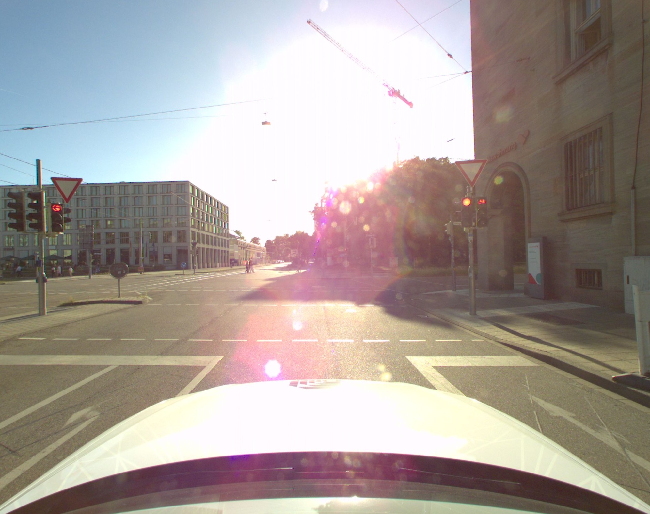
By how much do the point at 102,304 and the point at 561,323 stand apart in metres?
13.6

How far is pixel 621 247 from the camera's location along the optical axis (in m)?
8.01

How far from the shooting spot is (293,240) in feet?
253

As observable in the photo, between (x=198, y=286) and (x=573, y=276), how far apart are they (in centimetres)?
1769

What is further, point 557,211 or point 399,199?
point 399,199

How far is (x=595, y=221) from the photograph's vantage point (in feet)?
28.7

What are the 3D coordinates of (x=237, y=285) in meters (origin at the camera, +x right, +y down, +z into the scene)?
(-5.74, 1.81, 20.10)

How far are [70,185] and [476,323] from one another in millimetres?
11587

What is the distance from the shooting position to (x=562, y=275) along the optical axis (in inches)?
387

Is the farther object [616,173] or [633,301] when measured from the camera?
[616,173]

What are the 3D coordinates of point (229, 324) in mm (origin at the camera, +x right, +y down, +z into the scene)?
(-2407, 1655, 7726)

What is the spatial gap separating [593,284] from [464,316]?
3.66 m

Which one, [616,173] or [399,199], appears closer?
[616,173]

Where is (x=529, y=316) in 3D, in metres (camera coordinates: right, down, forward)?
(4.97, 1.44, 8.01)

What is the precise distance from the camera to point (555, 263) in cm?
1014

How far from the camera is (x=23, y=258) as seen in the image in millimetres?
74855

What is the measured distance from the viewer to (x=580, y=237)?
919cm

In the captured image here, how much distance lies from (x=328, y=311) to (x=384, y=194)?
35172 mm

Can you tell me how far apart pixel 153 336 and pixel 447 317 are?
7315mm

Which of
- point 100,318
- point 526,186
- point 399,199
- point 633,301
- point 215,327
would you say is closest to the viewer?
point 633,301

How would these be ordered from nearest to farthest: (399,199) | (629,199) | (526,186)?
(629,199) → (526,186) → (399,199)

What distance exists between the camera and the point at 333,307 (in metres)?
10.5

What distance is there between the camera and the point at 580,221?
30.2ft
